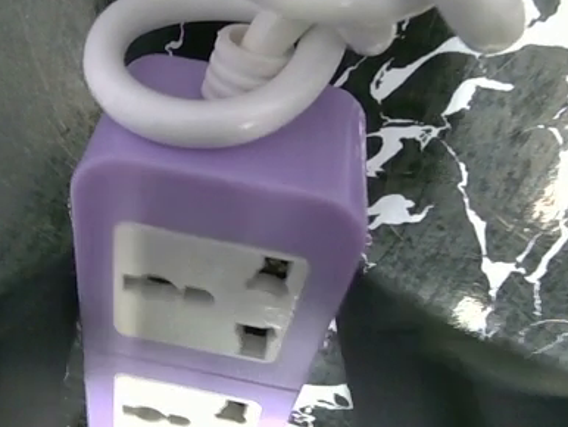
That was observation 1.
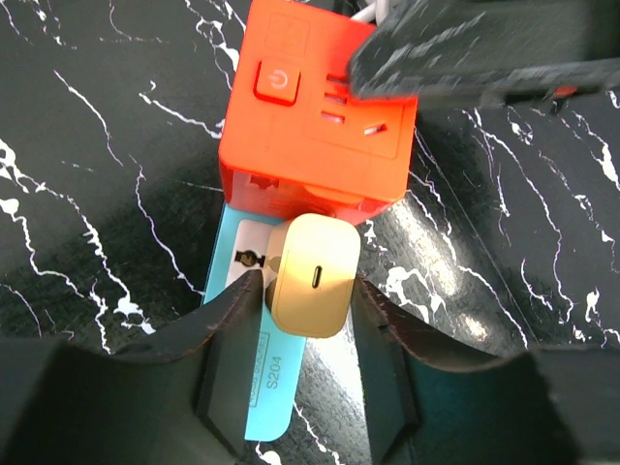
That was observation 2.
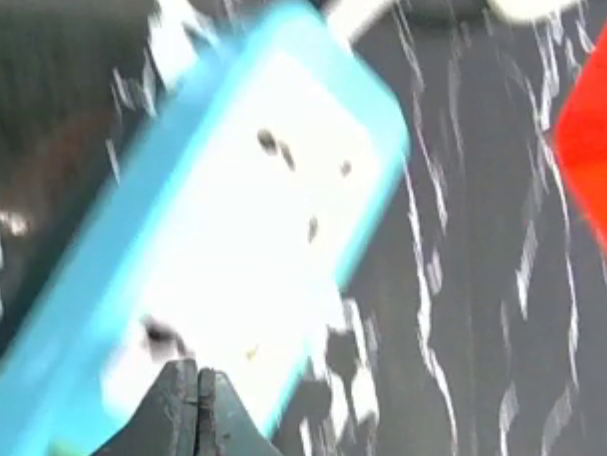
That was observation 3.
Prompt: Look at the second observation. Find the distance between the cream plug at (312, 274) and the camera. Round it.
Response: about 13 cm

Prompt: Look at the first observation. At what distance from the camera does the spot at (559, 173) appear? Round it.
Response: about 13 cm

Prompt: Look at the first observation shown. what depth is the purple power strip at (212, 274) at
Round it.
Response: about 10 cm

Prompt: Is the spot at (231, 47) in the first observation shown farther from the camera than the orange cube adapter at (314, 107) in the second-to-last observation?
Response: no

